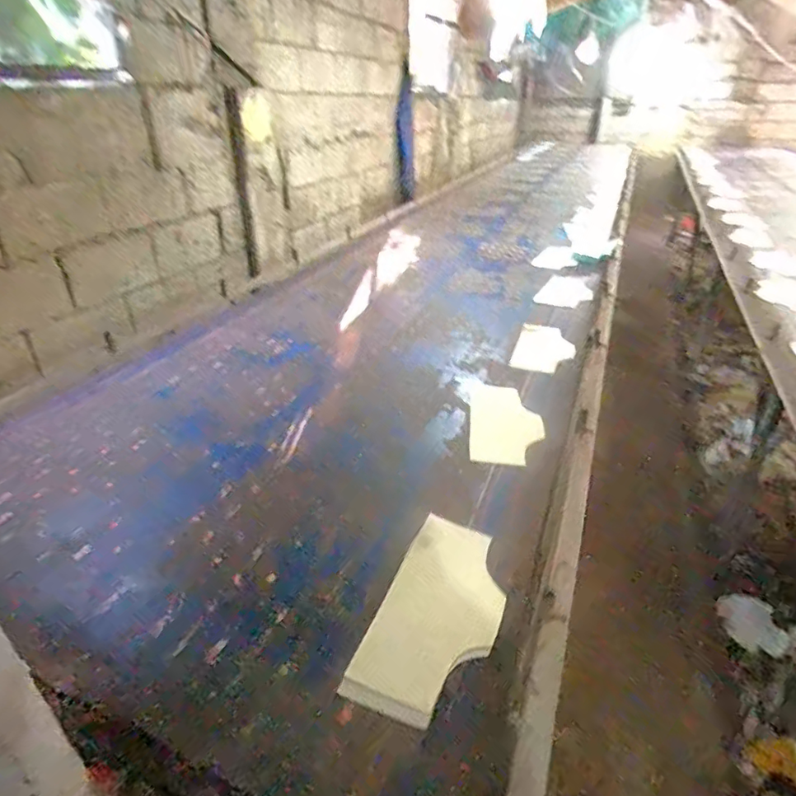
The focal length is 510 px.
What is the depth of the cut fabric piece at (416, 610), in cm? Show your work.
Opposite edges: (482, 533), (387, 716)
Physical span ≈ 30.7 cm
Span in the image = sqrt((482 - 387)^2 + (716 - 533)^2) = 206 px
Distance = focal length * physical span / span in the image = 510 * 30.7 / 206 = 76.0 cm
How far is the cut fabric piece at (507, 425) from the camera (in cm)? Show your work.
Opposite edges: (507, 387), (507, 465)
Physical span ≈ 18.7 cm
Span in the image = 465 - 387 = 78 px
Distance = focal length * physical span / span in the image = 510 * 18.7 / 78 = 122.3 cm
